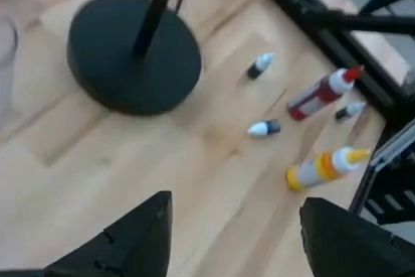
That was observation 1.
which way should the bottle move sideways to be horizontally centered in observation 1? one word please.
Left.
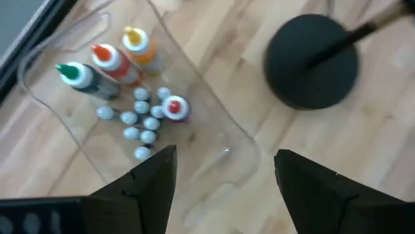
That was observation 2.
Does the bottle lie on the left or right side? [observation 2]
Left.
